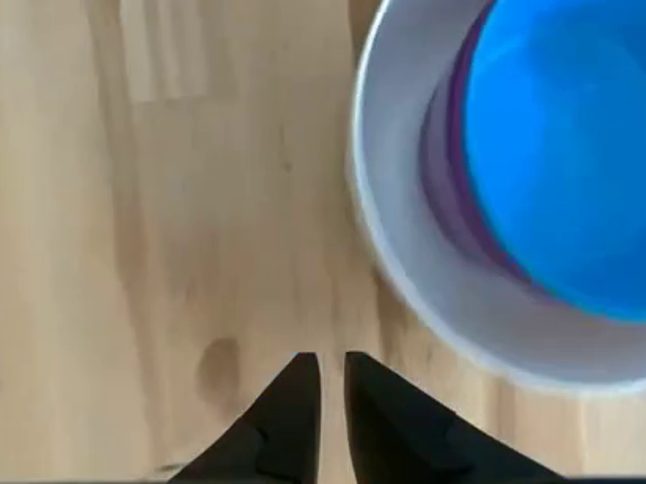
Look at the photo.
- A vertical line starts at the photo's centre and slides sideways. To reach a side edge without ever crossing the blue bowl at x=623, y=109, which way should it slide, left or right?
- left
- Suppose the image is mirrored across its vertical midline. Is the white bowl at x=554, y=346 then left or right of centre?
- left
